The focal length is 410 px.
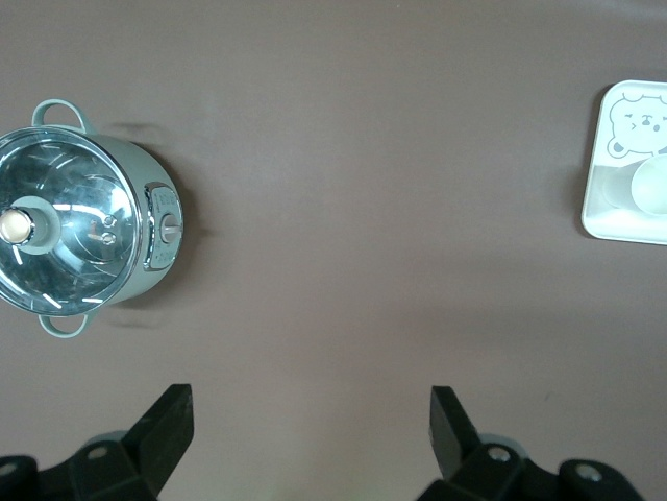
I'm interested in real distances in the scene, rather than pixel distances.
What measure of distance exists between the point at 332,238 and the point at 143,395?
1.373 feet

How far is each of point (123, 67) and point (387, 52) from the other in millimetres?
398

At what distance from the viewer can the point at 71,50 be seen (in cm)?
61.1

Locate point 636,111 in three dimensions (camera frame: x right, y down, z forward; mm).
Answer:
(420, -202, 562)

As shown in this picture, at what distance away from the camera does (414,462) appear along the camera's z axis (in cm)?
66.0

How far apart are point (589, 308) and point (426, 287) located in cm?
24.7

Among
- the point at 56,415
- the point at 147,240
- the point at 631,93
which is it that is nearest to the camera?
the point at 147,240

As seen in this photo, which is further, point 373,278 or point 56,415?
point 56,415

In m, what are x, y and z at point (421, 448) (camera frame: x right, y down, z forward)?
(0.138, 0.315, 0.656)

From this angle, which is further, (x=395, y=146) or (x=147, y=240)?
(x=395, y=146)

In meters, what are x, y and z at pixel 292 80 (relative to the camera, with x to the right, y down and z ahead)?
(-0.066, -0.257, 0.595)

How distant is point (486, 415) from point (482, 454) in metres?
0.607

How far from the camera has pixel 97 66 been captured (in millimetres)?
612

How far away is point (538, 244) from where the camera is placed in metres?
0.601

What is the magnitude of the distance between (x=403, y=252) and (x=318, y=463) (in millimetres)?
382

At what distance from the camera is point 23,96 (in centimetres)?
62.5

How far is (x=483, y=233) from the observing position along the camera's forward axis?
605 millimetres

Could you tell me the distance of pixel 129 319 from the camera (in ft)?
2.172

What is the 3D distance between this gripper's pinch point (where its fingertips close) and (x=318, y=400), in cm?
52.4

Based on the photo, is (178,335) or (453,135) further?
(178,335)

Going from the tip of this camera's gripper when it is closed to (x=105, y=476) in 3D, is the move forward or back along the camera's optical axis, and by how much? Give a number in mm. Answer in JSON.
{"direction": "back", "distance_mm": 65}

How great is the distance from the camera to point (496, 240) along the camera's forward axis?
605 mm

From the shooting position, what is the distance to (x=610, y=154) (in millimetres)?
572

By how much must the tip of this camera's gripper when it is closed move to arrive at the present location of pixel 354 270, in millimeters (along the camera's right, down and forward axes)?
(38, -38, 462)

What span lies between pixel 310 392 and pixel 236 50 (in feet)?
1.775

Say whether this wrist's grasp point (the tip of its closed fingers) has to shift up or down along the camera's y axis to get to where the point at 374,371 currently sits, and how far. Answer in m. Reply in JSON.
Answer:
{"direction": "down", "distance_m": 0.123}

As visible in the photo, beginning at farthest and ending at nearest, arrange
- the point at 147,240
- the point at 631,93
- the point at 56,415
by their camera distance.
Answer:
1. the point at 56,415
2. the point at 631,93
3. the point at 147,240
